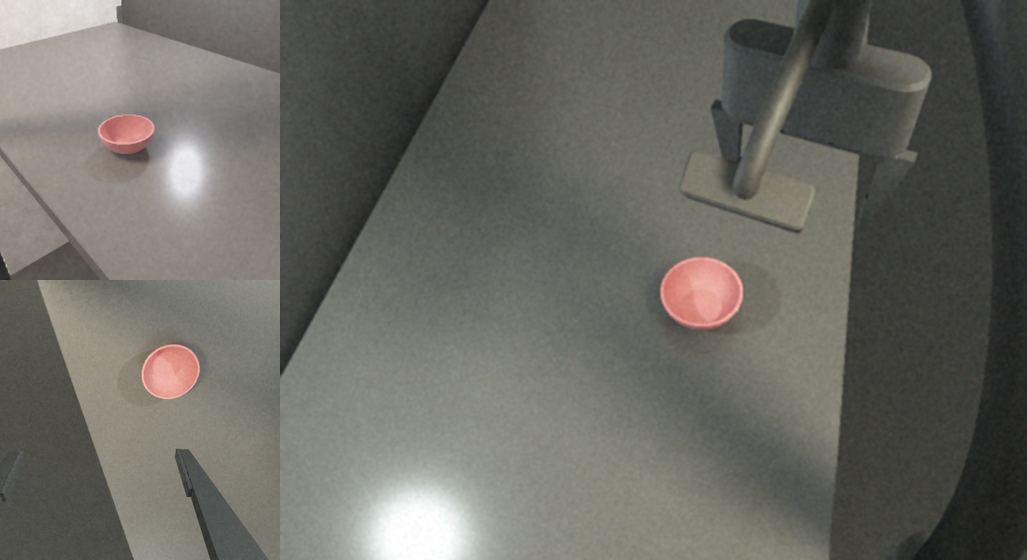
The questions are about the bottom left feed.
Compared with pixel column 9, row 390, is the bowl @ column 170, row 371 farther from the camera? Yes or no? No
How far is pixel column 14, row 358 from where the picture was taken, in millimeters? Roughly 1343 millimeters
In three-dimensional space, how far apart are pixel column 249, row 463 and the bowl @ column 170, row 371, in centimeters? Roughly 30.8 centimeters
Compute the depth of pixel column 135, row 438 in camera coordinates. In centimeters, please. Roughly 52.7 centimeters
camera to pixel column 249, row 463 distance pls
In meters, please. Roughly 0.596 meters
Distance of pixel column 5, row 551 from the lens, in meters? Roughly 2.341 meters
